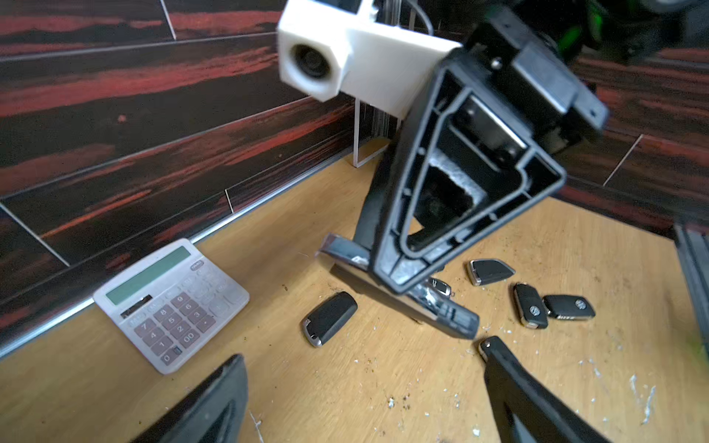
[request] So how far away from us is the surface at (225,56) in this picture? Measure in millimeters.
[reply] about 386 mm
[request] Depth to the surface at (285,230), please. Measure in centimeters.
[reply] about 45.7 cm
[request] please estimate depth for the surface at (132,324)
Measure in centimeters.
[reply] about 30.1 cm
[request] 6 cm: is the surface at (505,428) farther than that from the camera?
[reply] yes
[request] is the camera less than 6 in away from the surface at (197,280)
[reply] no
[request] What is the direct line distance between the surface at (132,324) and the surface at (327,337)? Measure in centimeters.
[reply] about 23.7 cm
